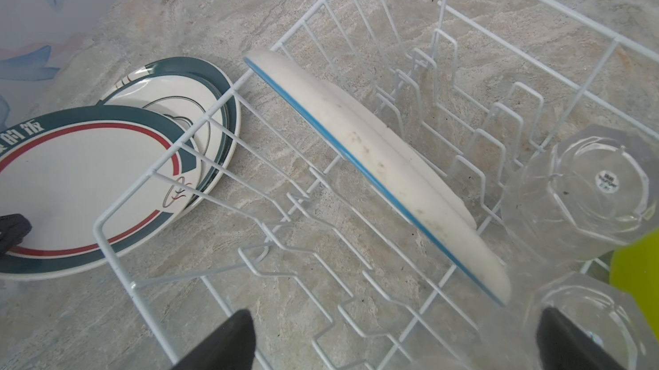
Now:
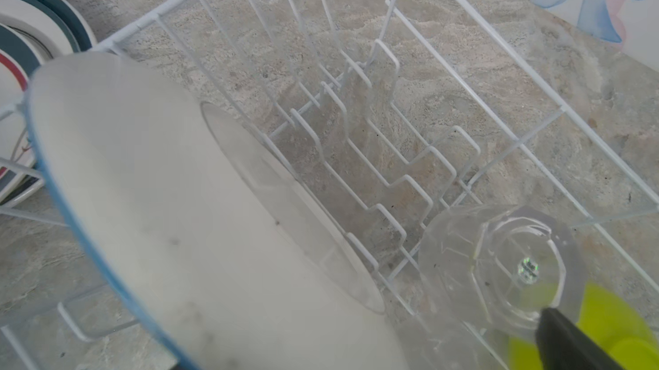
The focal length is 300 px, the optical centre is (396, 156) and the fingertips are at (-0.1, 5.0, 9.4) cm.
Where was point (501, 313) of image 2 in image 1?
[587, 220]
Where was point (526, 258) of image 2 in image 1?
[602, 171]
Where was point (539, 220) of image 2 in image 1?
[608, 137]
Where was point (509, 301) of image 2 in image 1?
[593, 209]
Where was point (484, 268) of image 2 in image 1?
[560, 180]
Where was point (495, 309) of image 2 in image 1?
[580, 217]
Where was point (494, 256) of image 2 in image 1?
[568, 168]
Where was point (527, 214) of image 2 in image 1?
[596, 133]
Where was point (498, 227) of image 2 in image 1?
[567, 149]
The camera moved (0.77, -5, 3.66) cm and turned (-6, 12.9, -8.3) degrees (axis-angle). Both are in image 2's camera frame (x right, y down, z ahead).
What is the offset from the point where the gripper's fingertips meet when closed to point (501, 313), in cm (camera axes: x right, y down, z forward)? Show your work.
Same point in image 1: (587, 220)
Lens distortion: small
Corrected for the turn = (587, 220) rotated by (6, -12.9, 8.3) degrees = (493, 202)
Disparity in y = 202 - 313 = -111 px
Pixels from centre = 202 - 156 = 46 px
Depth = (focal length · move down - pixels from centre · move ahead) / disparity = (300 · (-5) - 46 · 3.66) / (-111) = (-1500 - 168.36) / (-111) = -1668.36 / (-111) = 15.0 cm
Right of the camera ≈ 5.3 cm
Down from the camera ≈ 7.4 cm
Offset = (right, down, depth) - fingertips = (5.3, 7.4, 15.0) - (-0.1, 5.0, 9.4) = (5.4, 2.4, 5.6) cm
Is that point where the fingertips would close? no
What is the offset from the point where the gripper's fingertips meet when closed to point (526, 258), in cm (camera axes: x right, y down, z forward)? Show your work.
Same point in image 1: (602, 171)
Lens distortion: small
Corrected for the turn = (602, 171) rotated by (6, -12.9, 8.3) degrees = (513, 161)
Disparity in y = 161 - 258 = -97 px
Pixels from centre = 161 - 156 = 5 px
Depth = (focal length · move down - pixels from centre · move ahead) / disparity = (300 · (-5) - 5 · 3.66) / (-97) = (-1500 - 18.3) / (-97) = -1518.3 / (-97) = 15.7 cm
Right of the camera ≈ 6.8 cm
Down from the camera ≈ 5.0 cm
Offset = (right, down, depth) - fingertips = (6.8, 5.0, 15.7) - (-0.1, 5.0, 9.4) = (6.9, 0.0, 6.3) cm
Is that point where the fingertips would close? no
